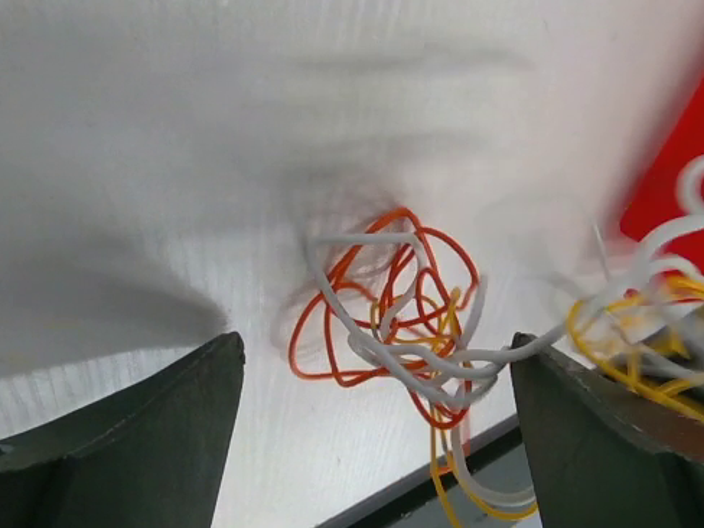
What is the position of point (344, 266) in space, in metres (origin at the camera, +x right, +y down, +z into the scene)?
(-0.002, 0.001, 0.161)

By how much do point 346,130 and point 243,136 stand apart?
0.028 metres

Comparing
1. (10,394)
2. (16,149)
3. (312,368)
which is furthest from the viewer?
(312,368)

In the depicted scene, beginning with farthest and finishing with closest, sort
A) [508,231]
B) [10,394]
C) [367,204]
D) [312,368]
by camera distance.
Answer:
[508,231]
[312,368]
[367,204]
[10,394]

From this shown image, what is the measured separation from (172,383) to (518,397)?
0.273 feet

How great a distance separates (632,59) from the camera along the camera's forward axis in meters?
0.199

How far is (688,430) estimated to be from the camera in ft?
0.260

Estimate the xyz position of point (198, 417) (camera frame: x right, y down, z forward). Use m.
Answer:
(-0.031, 0.031, 0.116)

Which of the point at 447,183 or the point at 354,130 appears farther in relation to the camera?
the point at 447,183

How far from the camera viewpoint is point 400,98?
14.4 cm

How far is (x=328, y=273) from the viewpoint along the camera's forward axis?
16.2cm

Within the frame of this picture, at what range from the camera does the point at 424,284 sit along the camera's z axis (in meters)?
0.191

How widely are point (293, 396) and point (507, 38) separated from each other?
0.126 m

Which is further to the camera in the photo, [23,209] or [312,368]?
[312,368]

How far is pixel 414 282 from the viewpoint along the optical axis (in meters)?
0.182

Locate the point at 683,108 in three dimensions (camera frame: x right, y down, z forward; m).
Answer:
(0.148, -0.069, 0.245)

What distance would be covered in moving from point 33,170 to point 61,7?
28 mm

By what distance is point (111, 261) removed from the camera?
0.396ft

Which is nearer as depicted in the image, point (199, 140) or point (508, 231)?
point (199, 140)

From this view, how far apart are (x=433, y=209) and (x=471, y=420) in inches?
6.12

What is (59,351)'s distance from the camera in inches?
4.89

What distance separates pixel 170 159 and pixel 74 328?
42 millimetres

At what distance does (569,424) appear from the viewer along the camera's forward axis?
0.101 metres
